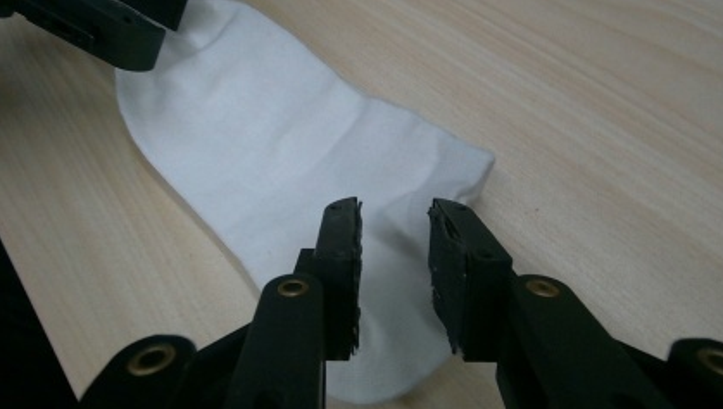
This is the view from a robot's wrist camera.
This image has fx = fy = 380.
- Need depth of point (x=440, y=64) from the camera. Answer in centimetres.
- 16.2cm
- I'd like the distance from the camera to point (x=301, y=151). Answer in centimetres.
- 14.8cm
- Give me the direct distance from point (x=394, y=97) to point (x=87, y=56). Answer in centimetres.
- 16.5cm
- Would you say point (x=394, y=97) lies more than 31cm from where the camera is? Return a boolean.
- false
